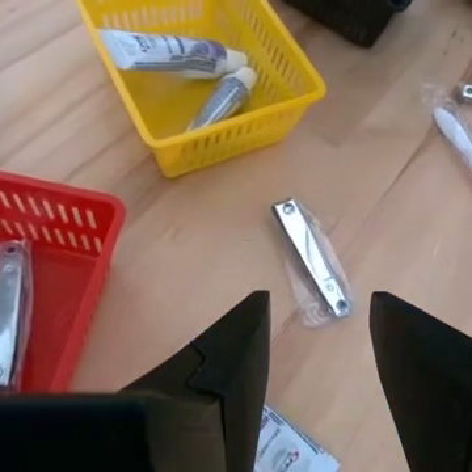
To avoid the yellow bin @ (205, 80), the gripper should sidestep right.
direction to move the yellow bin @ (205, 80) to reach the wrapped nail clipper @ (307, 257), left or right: right
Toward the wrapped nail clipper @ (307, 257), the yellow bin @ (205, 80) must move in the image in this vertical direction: down.
